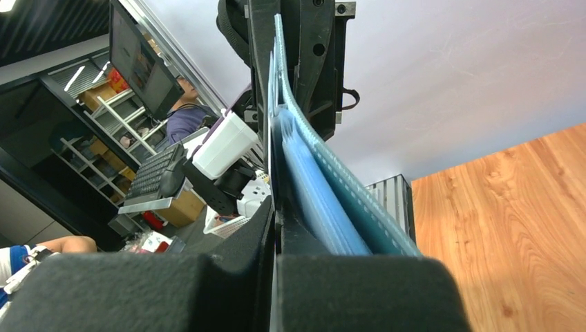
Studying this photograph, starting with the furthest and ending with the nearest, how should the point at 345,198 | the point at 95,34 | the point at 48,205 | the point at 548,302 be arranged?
the point at 95,34 → the point at 48,205 → the point at 548,302 → the point at 345,198

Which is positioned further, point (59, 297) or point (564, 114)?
point (564, 114)

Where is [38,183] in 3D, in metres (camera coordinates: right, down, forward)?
(-2.947, 0.226, 3.442)

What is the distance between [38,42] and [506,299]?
459.8 centimetres

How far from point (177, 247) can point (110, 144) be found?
1744 millimetres

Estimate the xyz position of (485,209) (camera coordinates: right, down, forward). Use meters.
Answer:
(0.355, 0.083, 0.536)

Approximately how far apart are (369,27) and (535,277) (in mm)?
499

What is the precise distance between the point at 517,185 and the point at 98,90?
15.265 ft

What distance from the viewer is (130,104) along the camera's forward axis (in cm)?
413.3

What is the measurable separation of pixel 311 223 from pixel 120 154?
4.652 m

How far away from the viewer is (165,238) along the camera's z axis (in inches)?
143.00

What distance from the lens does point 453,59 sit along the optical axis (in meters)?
0.581

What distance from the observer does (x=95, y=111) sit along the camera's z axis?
3.918 metres

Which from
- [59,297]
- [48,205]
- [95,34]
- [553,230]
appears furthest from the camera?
[95,34]

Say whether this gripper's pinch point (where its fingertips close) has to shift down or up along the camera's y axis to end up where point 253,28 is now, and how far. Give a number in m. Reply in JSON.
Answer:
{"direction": "up", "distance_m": 0.110}

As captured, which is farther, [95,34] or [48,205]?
[95,34]

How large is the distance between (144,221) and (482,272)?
15.378ft

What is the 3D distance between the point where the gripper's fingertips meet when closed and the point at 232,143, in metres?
0.313

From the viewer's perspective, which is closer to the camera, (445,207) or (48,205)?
(445,207)

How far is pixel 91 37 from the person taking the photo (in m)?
4.019

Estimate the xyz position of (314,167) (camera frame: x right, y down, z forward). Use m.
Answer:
(0.008, 0.001, 0.100)

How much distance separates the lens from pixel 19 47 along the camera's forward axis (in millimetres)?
3189

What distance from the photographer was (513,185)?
21.21 inches

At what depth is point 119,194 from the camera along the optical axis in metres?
4.288

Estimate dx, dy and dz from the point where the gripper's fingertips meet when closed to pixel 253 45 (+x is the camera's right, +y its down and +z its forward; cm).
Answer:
(-1.9, -9.9, 5.0)

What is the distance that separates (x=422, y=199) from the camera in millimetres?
653

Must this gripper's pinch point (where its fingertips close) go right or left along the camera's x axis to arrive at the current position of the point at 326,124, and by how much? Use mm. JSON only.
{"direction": "right", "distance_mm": 34}
